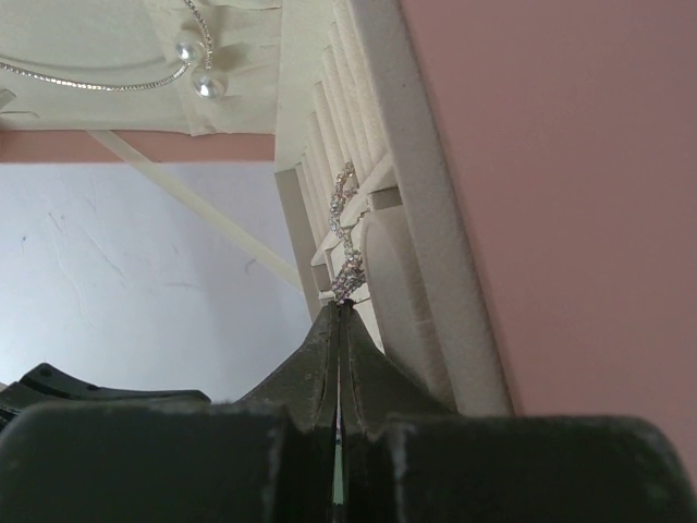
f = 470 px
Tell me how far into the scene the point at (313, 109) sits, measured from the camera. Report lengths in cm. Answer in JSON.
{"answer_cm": 21.7}
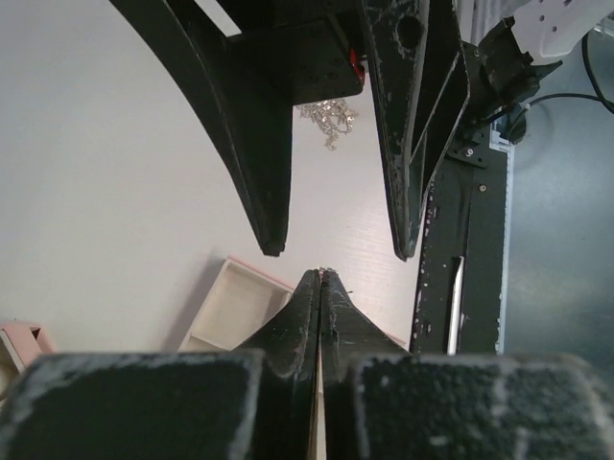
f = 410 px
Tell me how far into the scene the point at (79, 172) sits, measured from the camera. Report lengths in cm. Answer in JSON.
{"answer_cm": 44.4}
